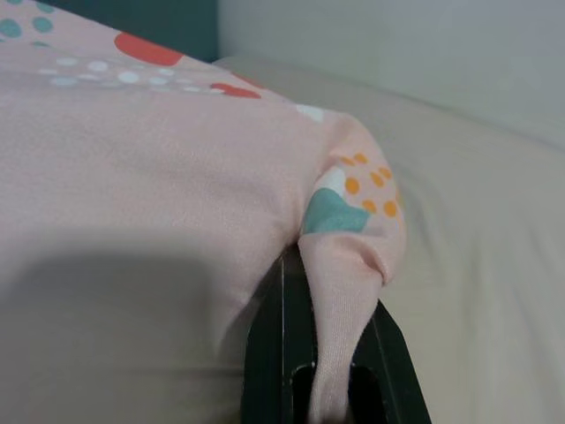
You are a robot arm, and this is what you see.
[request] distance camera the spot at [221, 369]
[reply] 3.3 in.
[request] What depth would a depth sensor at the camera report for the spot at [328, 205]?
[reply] 4.0 in.
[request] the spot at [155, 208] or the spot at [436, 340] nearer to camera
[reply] The spot at [155, 208].
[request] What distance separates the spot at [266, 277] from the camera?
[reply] 3.6 in.
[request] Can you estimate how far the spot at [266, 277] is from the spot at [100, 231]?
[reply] 1.6 in.
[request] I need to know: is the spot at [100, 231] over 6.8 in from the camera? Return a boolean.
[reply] False
